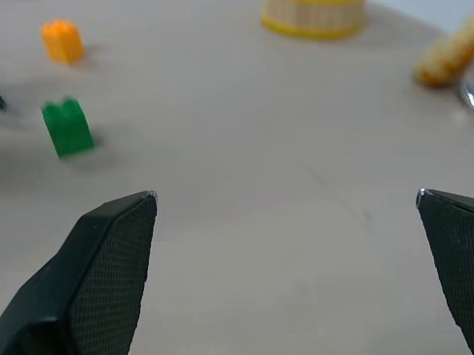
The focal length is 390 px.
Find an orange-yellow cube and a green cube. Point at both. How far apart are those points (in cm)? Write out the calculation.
Orange-yellow cube: pixel (64, 41), depth ≈ 45.3 cm
Green cube: pixel (68, 127), depth ≈ 31.5 cm
Offset in the image plane ≈ 13.4 cm
Depth offset = 45.3 − 31.5 = 13.8 cm
Straight-line distance = √(offset in the image plane² + depth offset²) = √(13.4² + 13.8²) = 19.2 cm
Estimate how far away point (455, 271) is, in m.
0.084
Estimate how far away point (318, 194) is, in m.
0.300
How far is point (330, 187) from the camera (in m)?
0.307
